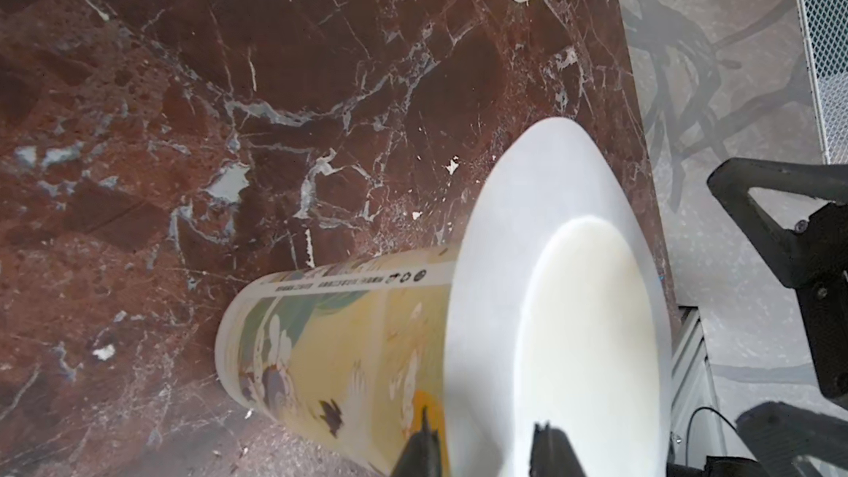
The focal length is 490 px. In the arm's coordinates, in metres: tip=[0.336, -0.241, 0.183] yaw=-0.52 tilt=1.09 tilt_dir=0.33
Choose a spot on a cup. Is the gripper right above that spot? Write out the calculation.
Cup: pixel (336, 349)
Where the gripper would land: (488, 455)
Gap right in the image: about 0.015 m, ignoring height (the point only appears left of the landing spot because of the viewpoint)
Gap up in the image: about 0.016 m
Image right, in the arm's axes = (cos(yaw), sin(yaw)) = (cos(-0.52), sin(-0.52)) = (0.868, -0.497)
Image up, in the arm's axes = (-sin(yaw), cos(yaw)) = (0.497, 0.868)
Move = gap right * image right + gap up * image up = 0.015 * (0.868, -0.497) + 0.016 * (0.497, 0.868) = (0.021, 0.006) m
Target = tip + move = (0.336, -0.241) + (0.021, 0.006) = (0.357, -0.235) m
Length of the move = sqrt(0.021^2 + 0.006^2) = 0.022 m
Lined up (within 0.02 m)? 0.022 >= 0.02, so no
